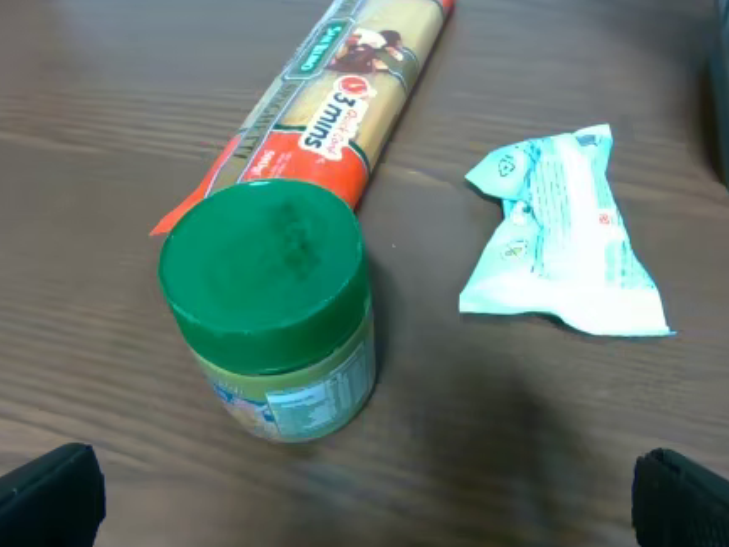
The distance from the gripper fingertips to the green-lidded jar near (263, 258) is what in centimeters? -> 9.1 centimetres
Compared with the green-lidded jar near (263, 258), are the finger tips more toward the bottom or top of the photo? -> Bottom
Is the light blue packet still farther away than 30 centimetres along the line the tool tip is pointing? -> No
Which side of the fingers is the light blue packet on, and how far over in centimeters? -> Right by 7.9 centimetres
